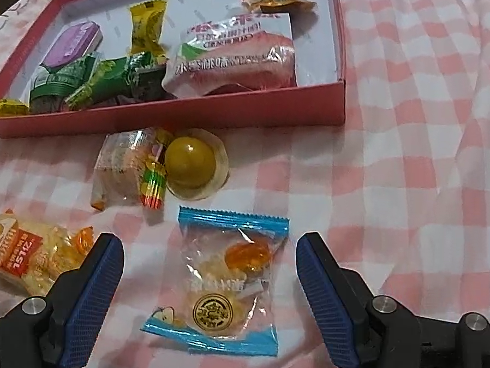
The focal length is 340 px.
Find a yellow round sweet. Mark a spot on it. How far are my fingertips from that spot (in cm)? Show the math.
Where the fingertips would meet: at (214, 244), depth ≈ 12.9 cm
Yellow round sweet: at (190, 162), depth ≈ 16.8 cm
Ahead = object depth - fingertip depth = 16.8 - 12.9 = 3.9 cm
Right of the fingertips ≈ -1.2 cm
Down from the fingertips ≈ -3.1 cm
Total distance = √(ahead² + right² + down²) = √(3.9² + (-1.2)² + (-3.1)²) = 5.1 cm
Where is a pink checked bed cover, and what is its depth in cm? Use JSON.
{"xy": [472, 182], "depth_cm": 11.0}
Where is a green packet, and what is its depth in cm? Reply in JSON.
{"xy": [112, 79], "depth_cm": 18.2}
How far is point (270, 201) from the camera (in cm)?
15.5
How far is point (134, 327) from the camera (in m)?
0.135
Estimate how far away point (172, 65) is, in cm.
17.6
